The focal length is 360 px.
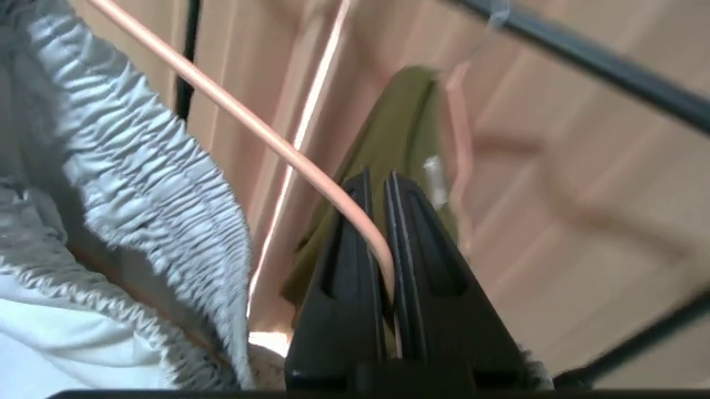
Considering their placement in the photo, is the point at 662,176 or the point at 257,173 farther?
the point at 257,173

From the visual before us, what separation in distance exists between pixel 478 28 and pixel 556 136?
0.630ft

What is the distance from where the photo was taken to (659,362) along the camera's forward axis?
593 millimetres

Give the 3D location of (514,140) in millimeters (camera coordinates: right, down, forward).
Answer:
(242, -90, 540)

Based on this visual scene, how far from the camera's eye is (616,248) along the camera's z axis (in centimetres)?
53.7

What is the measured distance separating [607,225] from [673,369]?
11.41 inches

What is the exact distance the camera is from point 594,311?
1.978 ft

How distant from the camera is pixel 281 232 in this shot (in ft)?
2.912

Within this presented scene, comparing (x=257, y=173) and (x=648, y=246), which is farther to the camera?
(x=257, y=173)

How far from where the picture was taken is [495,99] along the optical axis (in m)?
0.504

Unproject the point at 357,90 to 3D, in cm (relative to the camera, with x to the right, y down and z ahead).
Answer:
(0.8, -19.2, 63.0)

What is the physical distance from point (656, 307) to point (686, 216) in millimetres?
163

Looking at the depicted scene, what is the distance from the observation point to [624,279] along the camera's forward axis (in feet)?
1.817

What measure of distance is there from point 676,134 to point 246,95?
0.678 meters

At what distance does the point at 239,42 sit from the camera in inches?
25.51

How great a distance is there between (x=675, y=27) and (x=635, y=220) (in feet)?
0.818

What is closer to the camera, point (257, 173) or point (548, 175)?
point (548, 175)

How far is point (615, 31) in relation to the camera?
1.392 feet

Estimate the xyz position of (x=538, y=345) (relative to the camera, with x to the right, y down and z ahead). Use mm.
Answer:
(356, 280, 687)

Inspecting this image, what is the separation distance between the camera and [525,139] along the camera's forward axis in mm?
535

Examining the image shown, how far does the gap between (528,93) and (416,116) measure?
185 millimetres
